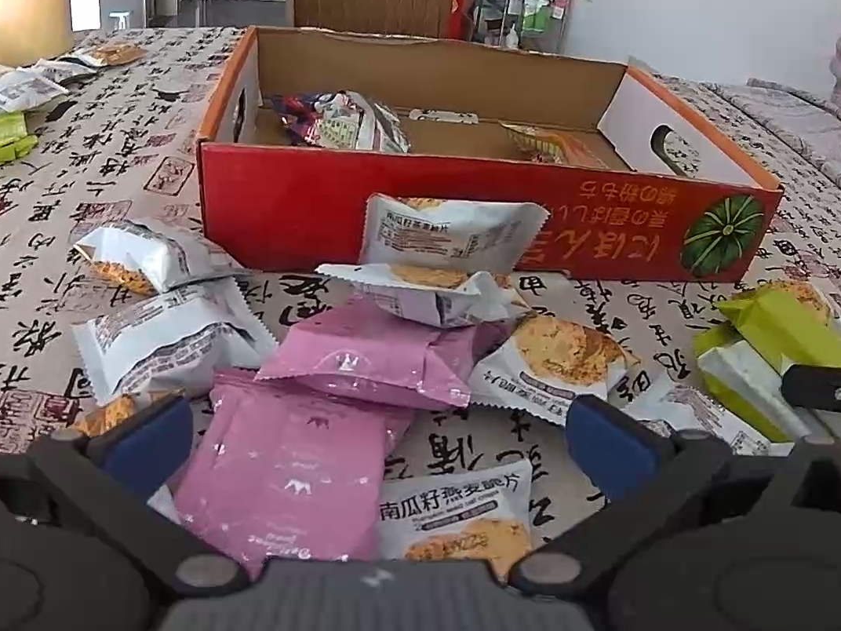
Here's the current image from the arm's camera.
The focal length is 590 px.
Query: Is the strip of image to the left of the cardboard box at (282, 206) narrower than the strip to its right?
Result: yes
Query: Which half of the frame is the worse place to drop a tool that must not touch the part of the cardboard box at (282, 206), right or left?
Result: left
